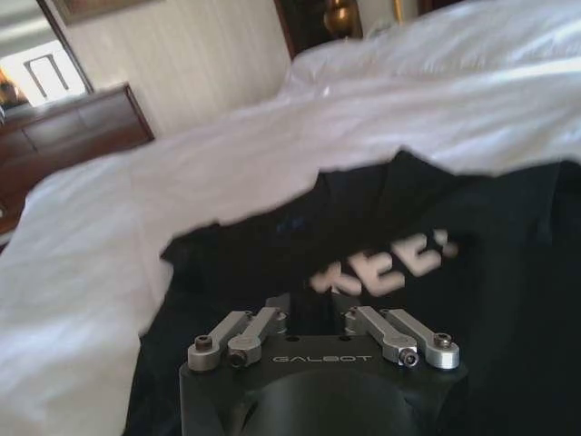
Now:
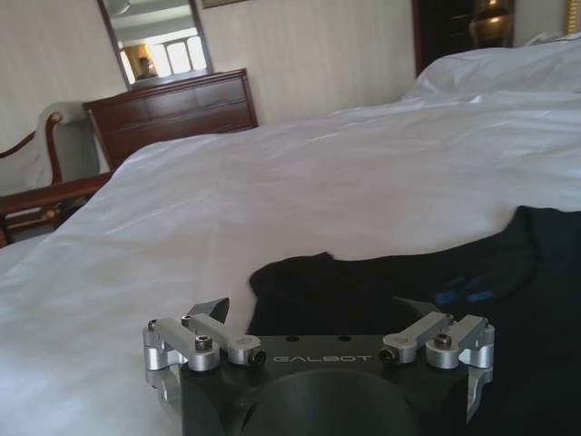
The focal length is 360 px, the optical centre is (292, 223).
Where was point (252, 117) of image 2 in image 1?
[147, 130]
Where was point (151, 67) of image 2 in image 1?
[17, 93]
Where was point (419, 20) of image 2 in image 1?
[284, 15]
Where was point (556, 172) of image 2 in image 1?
[356, 142]
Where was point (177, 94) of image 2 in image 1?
[60, 119]
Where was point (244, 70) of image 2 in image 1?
[127, 84]
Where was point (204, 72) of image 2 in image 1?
[84, 91]
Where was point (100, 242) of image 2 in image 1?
[48, 261]
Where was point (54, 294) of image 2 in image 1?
[33, 296]
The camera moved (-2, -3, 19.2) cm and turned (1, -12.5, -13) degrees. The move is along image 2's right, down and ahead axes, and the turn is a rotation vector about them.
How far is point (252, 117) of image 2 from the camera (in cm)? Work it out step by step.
Match in image 1: (147, 130)
Lens distortion: small
With the camera's turn undone = (147, 130) rotated by (-1, 12.5, 13) degrees = (254, 122)
Parallax in y = 122 - 117 = 5 px, too small to triangulate
Estimated depth: about 267.8 cm
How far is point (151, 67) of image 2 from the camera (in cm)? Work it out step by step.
Match in image 1: (17, 93)
Lens distortion: small
With the camera's turn undone = (17, 93) rotated by (-1, 12.5, 13) degrees = (155, 72)
Parallax in y = 72 - 67 = 5 px, too small to triangulate
Estimated depth: about 280.0 cm
